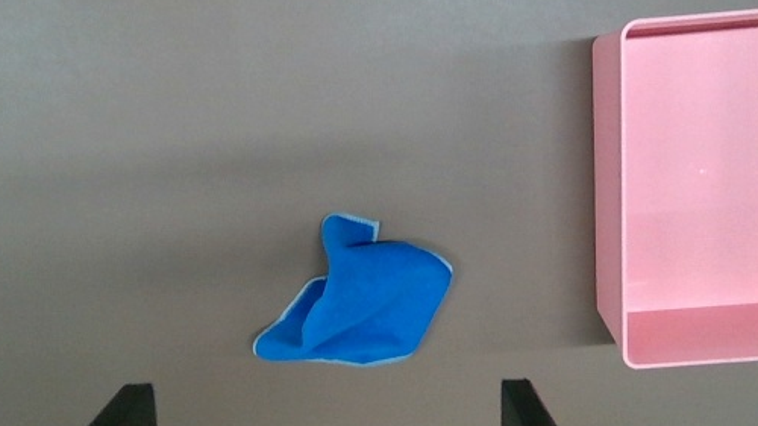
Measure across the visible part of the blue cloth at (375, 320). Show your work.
Actual span ≈ 14.1 cm
Opposite edges: (308, 283), (418, 345)
Span in pixels = √((418 - 308)² + (345 - 283)²) = 126 px
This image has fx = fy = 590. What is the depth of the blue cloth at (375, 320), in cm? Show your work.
Distance = focal length · actual span / span in pixels = 590 · 14.1 / 126 = 66.0 cm
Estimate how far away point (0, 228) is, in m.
0.657
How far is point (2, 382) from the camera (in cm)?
69.7
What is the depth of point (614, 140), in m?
0.533
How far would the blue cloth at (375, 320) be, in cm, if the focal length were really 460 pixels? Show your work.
Distance = focal length · actual span / span in pixels = 460 · 14.1 / 126 = 51.5 cm
